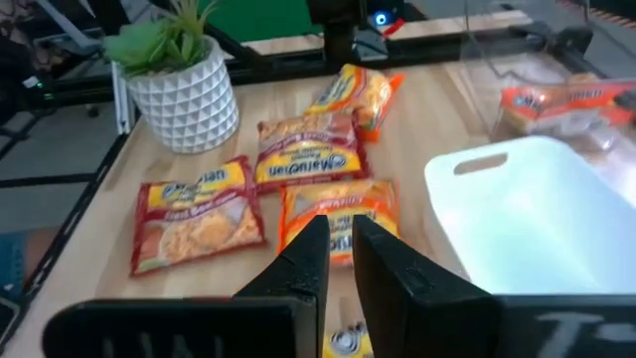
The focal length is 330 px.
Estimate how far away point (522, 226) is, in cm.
33.2
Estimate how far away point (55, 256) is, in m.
0.371
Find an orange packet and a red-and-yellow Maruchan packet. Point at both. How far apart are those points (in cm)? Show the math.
Orange packet: at (345, 199), depth ≈ 33.7 cm
Red-and-yellow Maruchan packet: at (197, 220), depth ≈ 34.1 cm
Gap across the image ≈ 15.7 cm
Depth gap = 34.1 − 33.7 = 0.4 cm
Total distance = √(gap across the image² + depth gap²) = √(15.7² + 0.4²) = 15.7 cm
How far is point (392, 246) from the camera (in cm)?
8.2
